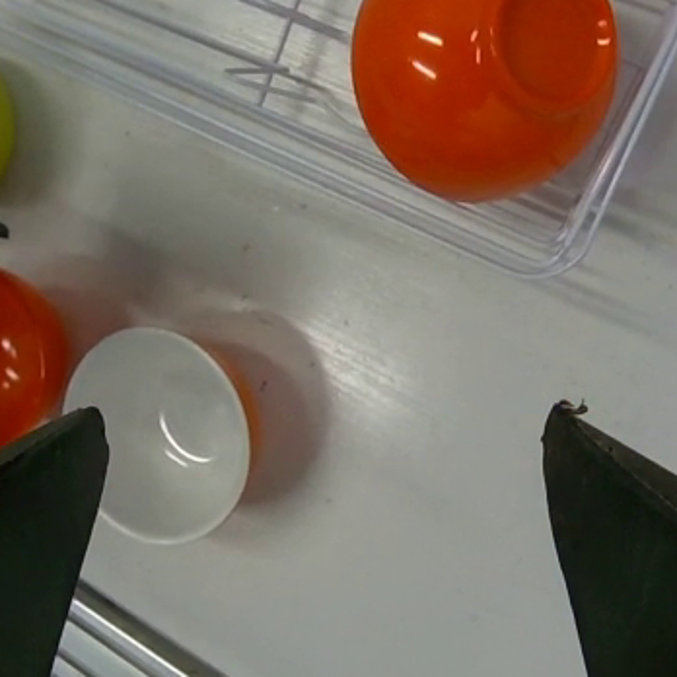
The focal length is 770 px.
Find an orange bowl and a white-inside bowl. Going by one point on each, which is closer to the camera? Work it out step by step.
Orange bowl: pixel (485, 34), depth ~ 26.6 cm
White-inside bowl: pixel (174, 415), depth ~ 46.1 cm
Compare the depths: 26.6 < 46.1
Answer: orange bowl
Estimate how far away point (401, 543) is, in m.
0.42
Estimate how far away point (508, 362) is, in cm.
38.8
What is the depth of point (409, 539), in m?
0.42
